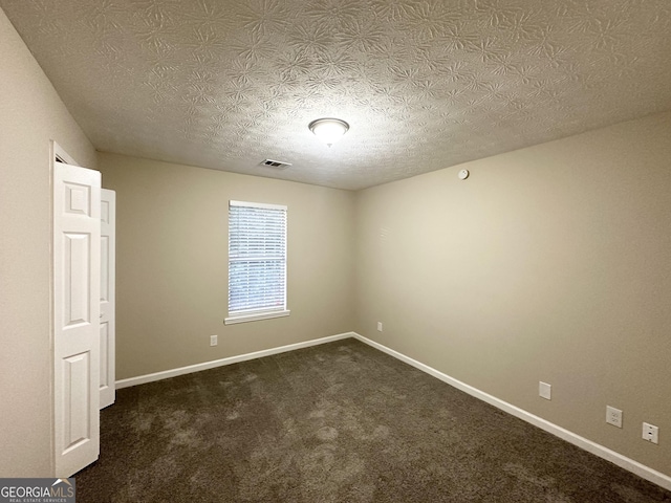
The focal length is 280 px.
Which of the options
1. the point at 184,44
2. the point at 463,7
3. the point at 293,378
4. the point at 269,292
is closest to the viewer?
the point at 463,7

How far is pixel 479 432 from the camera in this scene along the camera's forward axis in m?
2.35

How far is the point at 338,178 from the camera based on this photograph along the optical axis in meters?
3.84

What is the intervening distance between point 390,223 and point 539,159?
189cm

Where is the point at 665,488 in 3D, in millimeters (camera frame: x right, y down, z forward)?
(2125, 1531, 1810)

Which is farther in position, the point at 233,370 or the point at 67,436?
the point at 233,370

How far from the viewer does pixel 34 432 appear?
1.42 m

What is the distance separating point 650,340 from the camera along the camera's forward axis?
1.90 meters

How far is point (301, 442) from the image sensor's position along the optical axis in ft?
7.19

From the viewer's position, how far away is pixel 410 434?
231 centimetres

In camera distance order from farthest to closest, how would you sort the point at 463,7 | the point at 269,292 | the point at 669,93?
the point at 269,292
the point at 669,93
the point at 463,7

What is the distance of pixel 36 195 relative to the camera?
1.44 metres

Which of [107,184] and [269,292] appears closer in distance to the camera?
[107,184]

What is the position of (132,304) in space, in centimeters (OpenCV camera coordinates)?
(-220, 57, 304)

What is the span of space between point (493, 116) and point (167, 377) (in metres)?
4.06

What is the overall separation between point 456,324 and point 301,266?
2222 mm

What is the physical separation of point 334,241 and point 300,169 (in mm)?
1453

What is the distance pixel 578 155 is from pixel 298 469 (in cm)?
315

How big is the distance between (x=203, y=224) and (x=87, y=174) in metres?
1.59

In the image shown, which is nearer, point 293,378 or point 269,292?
point 293,378

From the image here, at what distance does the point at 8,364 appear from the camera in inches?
46.7

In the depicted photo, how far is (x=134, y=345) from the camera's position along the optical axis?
3.06 metres

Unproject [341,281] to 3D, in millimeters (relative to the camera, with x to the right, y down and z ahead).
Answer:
(95, 490, 4602)
